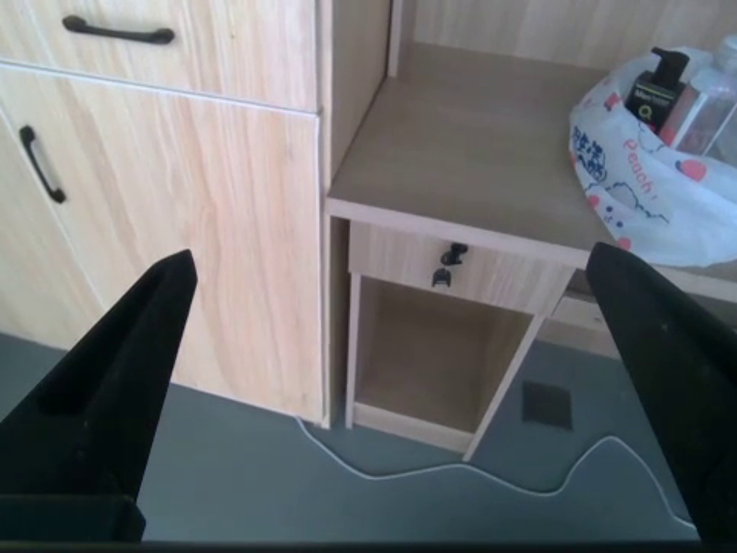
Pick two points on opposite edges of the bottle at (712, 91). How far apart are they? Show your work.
True size ≈ 5.1 cm
Opposite edges: (692, 78), (735, 107)
Size in pixels = sqrt((735 - 692)^2 + (107 - 78)^2) = 52 px
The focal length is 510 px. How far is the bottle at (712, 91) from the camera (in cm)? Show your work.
Distance from the camera = focal length * true size / size in pixels = 510 * 5.1 / 52 = 50.0 cm
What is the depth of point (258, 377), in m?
0.957
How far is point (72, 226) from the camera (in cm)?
76.8
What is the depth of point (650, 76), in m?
0.611
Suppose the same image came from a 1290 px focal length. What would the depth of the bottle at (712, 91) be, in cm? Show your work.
Distance from the camera = focal length * true size / size in pixels = 1290 * 5.1 / 52 = 126.5 cm
